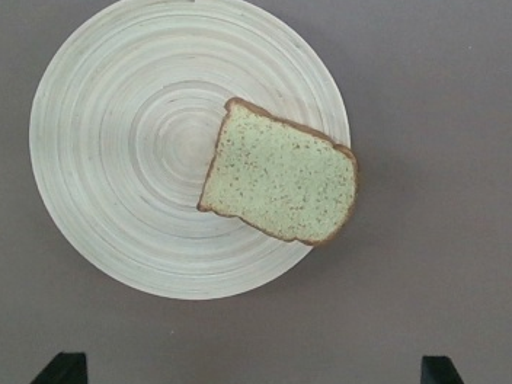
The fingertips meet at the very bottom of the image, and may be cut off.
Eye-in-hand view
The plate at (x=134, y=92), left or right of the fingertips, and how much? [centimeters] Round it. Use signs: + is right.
-14
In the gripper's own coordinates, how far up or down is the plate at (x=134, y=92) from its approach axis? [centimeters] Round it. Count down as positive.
-9
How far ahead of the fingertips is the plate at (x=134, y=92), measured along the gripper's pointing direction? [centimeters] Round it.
38
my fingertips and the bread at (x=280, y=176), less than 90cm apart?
yes
